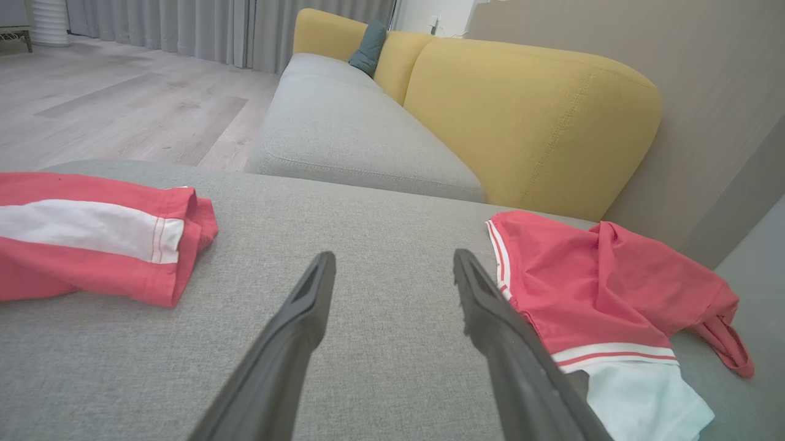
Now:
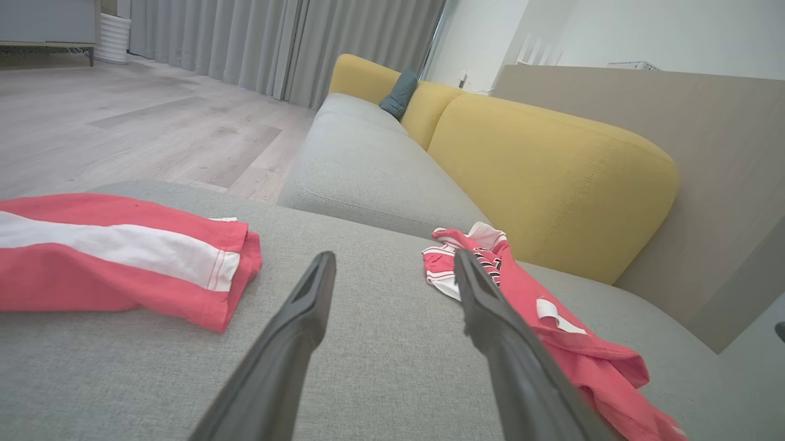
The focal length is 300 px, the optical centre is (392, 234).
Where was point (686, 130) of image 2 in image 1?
[668, 54]
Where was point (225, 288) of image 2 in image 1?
[173, 259]
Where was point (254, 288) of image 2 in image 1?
[209, 257]
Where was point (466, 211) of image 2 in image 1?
[446, 161]
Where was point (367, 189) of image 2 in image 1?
[338, 147]
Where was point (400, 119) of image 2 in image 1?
[371, 74]
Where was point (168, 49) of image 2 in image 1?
[112, 25]
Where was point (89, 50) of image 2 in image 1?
[25, 34]
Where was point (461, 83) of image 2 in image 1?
[433, 29]
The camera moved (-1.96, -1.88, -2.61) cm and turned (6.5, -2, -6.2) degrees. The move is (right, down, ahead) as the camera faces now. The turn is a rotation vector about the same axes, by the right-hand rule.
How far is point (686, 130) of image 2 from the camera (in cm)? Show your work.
In image 1: (668, 54)
Lens distortion: too large to triangulate
Depth ≈ 74.9 cm
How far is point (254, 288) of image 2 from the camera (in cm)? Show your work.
In image 1: (209, 257)
Lens distortion: small
With the camera's turn undone = (209, 257) rotated by (-6.5, 2, 6.2) degrees = (218, 271)
Disparity in x = 218 − 254 = -36 px
Pixels from centre = 218 − 392 = -174 px
Depth = (focal length × move right − pixels from centre × move ahead) ÷ disparity = (300 × (-1.96) − (-174) × (-2.61)) ÷ (-36) = (-588 − 454.14) ÷ (-36) = -1042.14 ÷ (-36) = 28.9 cm
